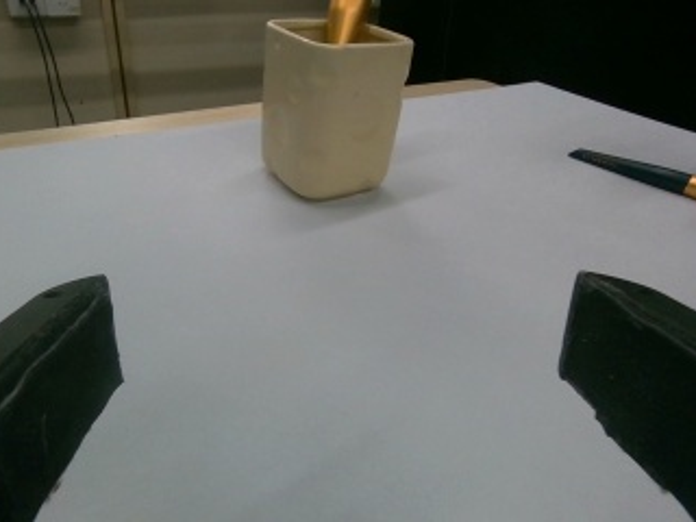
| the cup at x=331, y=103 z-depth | 296 millimeters |
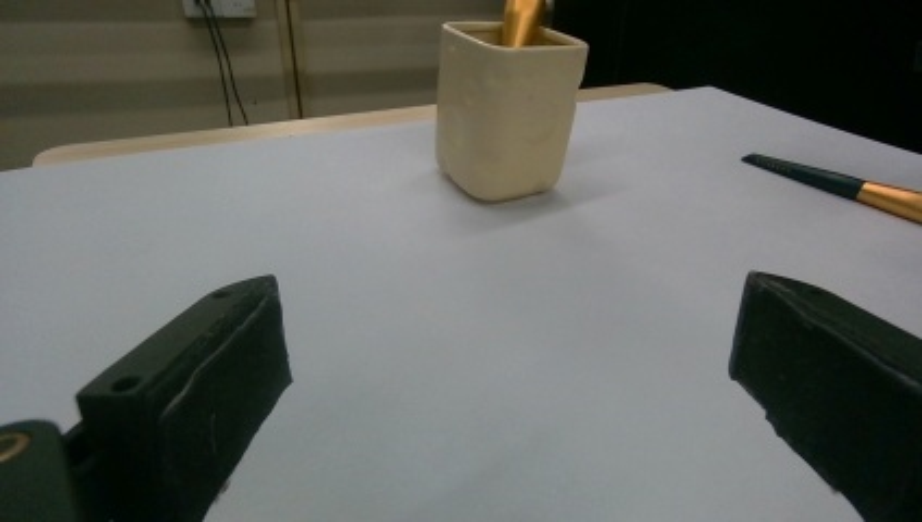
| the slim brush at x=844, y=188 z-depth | 402 millimeters |
